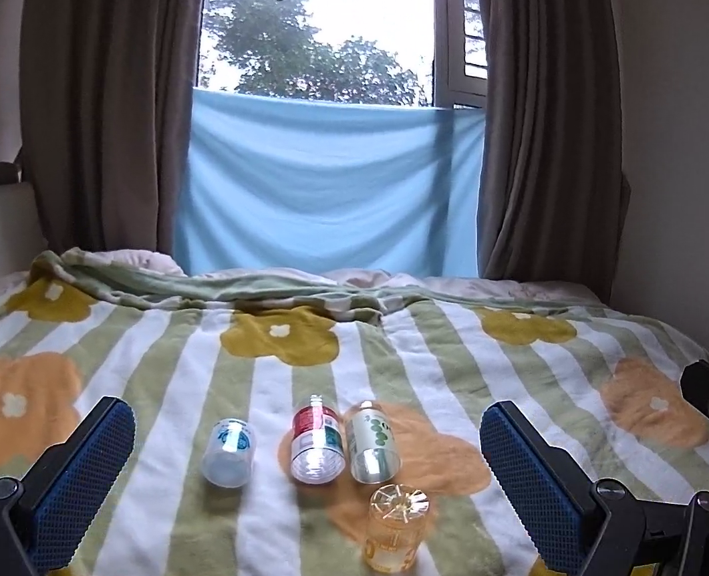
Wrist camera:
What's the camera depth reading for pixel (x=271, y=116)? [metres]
1.27
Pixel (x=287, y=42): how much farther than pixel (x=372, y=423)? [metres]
0.73
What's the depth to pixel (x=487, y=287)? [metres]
1.24
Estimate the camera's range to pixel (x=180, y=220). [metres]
1.32
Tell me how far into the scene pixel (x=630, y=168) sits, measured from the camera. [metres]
1.22
